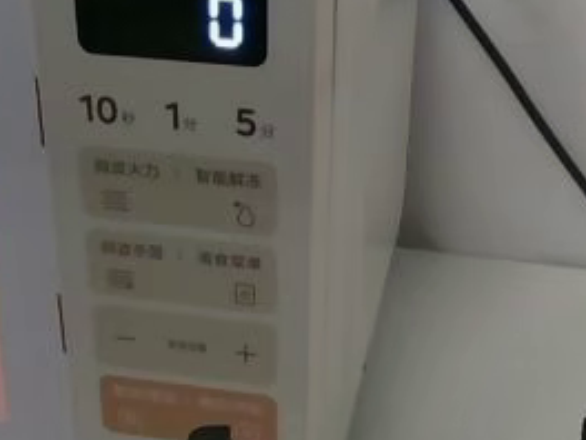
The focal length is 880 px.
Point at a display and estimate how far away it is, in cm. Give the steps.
Location: (132, 10)
Endpoints: (76, 9), (266, 22)
Size in pixels = √((266 − 76)² + (22 − 9)²) = 190 px
True size ≈ 5.2 cm
Depth = focal length × true size / size in pixels = 880 × 5.2 / 190 = 24.1 cm
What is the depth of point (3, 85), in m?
0.247
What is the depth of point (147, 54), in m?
0.236
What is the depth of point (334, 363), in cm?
30.3
